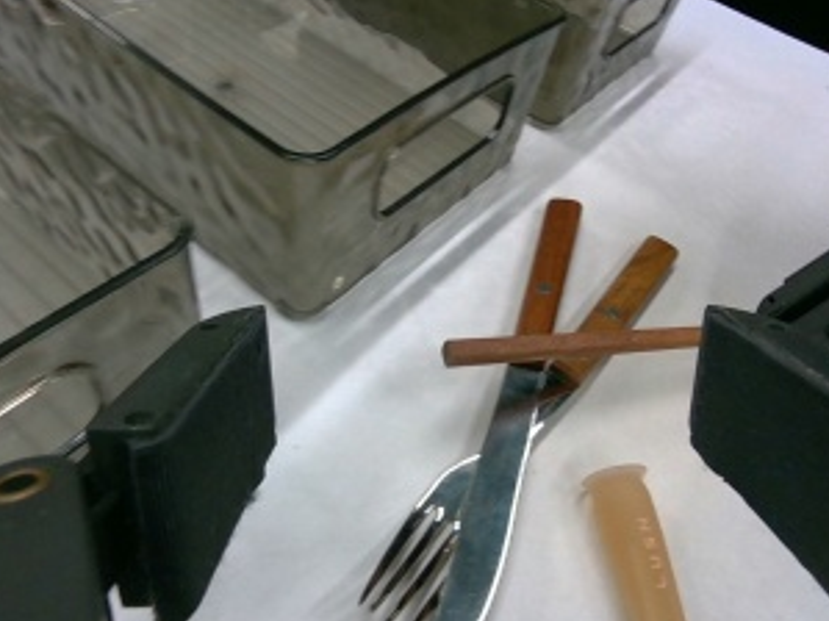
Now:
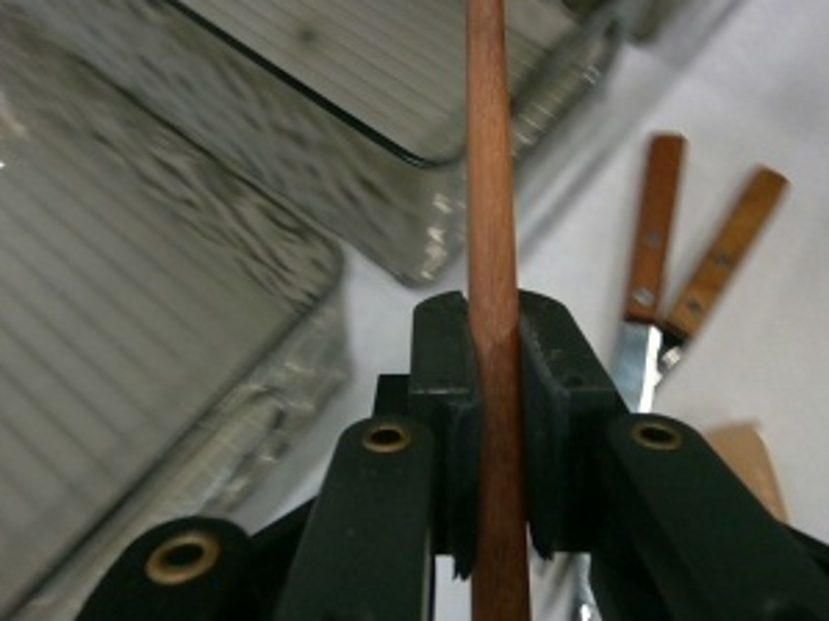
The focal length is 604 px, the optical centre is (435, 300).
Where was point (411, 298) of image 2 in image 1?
[292, 331]
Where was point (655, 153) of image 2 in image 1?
[551, 214]
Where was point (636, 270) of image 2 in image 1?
[526, 317]
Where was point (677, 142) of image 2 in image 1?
[574, 207]
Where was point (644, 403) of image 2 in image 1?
[526, 448]
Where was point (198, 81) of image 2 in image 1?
[91, 92]
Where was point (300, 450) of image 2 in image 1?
hidden
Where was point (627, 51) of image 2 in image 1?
[531, 130]
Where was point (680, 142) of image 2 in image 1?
[576, 207]
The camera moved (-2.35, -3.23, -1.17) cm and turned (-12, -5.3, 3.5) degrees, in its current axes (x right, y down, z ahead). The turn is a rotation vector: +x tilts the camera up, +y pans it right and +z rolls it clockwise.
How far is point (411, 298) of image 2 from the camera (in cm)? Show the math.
Match in image 1: (292, 331)
Lens distortion: small
With the camera's turn undone = (292, 331) rotated by (12, 5.3, -3.5) degrees = (347, 211)
Parallax in y = 211 - 298 = -87 px
Pixels from centre = 211 - 300 = -89 px
Depth = (focal length * move down - pixels from centre * move ahead) / parallax = (604 * (-3.23) - (-89) * (-1.17)) / (-87) = (-1950.92 - 104.13) / (-87) = -2055.05 / (-87) = 23.6 cm
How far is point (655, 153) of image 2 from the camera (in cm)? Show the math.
Match in image 1: (551, 214)
Lens distortion: small
With the camera's turn undone = (551, 214) rotated by (12, 5.3, -3.5) degrees = (609, 66)
Parallax in y = 66 - 153 = -87 px
Pixels from centre = 66 - 300 = -234 px
Depth = (focal length * move down - pixels from centre * move ahead) / parallax = (604 * (-3.23) - (-234) * (-1.17)) / (-87) = (-1950.92 - 273.78) / (-87) = -2224.7 / (-87) = 25.6 cm
